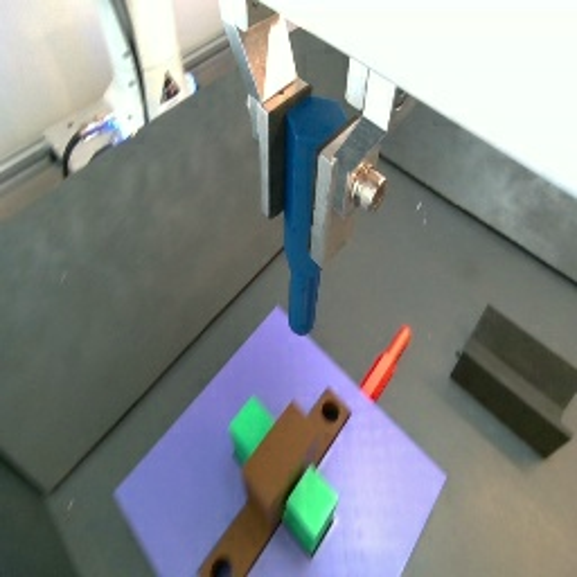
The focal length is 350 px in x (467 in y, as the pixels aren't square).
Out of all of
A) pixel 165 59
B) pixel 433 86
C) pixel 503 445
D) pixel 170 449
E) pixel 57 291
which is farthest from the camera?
pixel 165 59

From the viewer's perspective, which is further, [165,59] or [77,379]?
[165,59]

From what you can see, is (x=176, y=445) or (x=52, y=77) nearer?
(x=176, y=445)

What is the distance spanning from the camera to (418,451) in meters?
0.354

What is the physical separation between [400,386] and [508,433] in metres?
0.129

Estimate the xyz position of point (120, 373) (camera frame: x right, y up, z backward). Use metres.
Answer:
(-0.194, -0.074, -0.422)

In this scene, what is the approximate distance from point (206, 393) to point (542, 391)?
0.409 meters

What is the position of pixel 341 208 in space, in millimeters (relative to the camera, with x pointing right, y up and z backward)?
(21, 21, -122)

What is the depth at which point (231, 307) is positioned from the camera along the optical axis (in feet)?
1.667

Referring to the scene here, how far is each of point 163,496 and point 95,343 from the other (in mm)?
162

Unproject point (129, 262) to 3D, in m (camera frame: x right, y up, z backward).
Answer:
(-0.184, 0.026, -0.427)

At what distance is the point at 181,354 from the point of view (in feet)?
1.544

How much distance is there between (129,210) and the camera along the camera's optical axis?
0.427 m

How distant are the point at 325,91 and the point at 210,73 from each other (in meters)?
0.446

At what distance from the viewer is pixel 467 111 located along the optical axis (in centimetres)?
6.6

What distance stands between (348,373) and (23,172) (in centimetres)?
69.7

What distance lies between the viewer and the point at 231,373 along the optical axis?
39.7 cm

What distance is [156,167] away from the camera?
1.457 feet

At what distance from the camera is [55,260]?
1.258 ft

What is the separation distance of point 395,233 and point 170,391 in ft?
1.277

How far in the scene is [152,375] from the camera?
17.43 inches

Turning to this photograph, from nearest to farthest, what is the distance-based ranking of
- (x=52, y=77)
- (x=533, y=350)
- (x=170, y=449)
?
(x=170, y=449), (x=533, y=350), (x=52, y=77)

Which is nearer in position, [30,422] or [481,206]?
[30,422]
